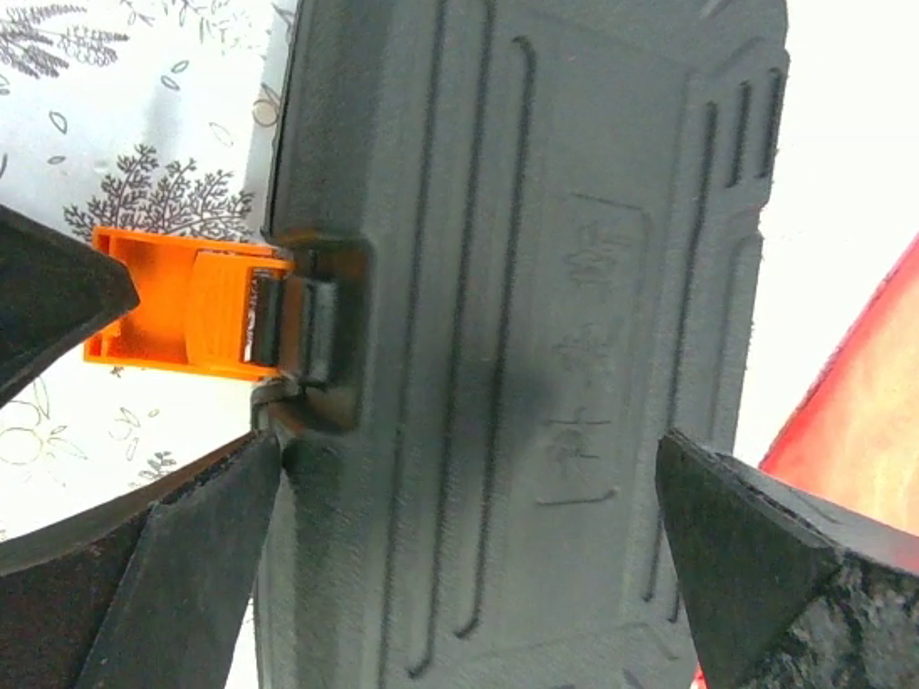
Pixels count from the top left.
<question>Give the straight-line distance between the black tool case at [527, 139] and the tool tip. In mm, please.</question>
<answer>I estimate 73 mm.</answer>
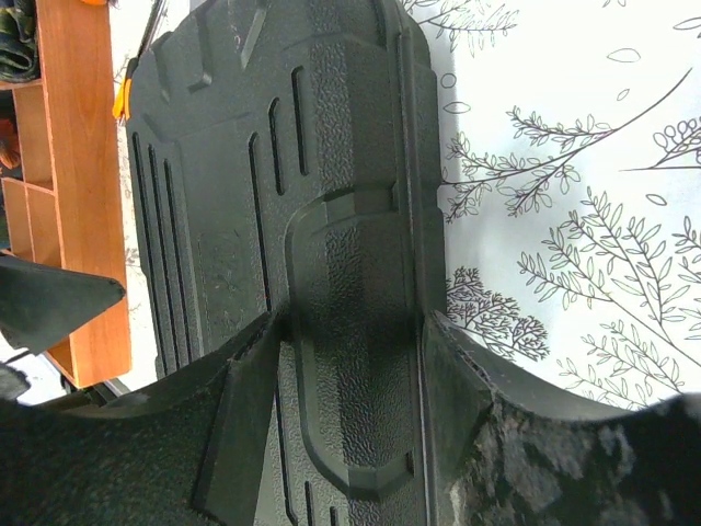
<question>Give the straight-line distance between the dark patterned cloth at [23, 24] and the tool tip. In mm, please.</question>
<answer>I estimate 338 mm.</answer>
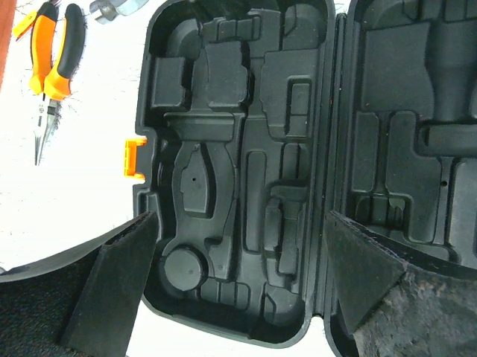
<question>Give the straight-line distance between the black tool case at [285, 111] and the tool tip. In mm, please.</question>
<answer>I estimate 91 mm.</answer>
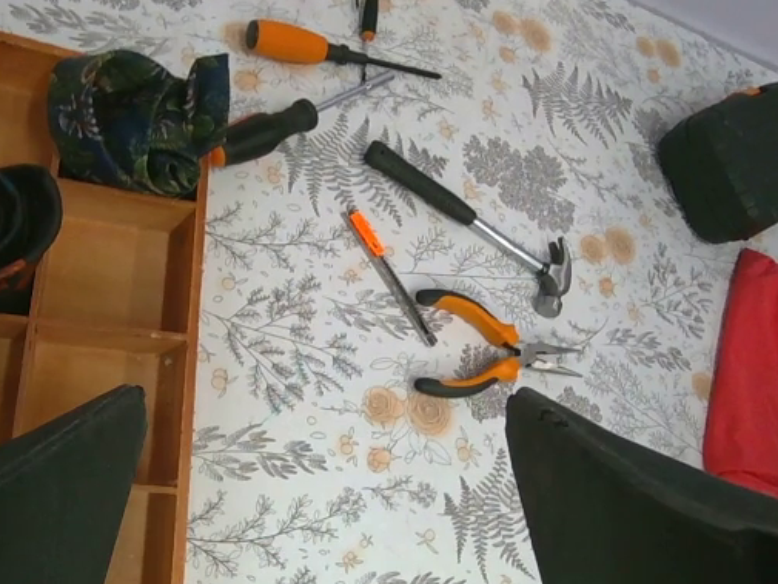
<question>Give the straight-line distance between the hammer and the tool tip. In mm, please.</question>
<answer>I estimate 425 mm.</answer>
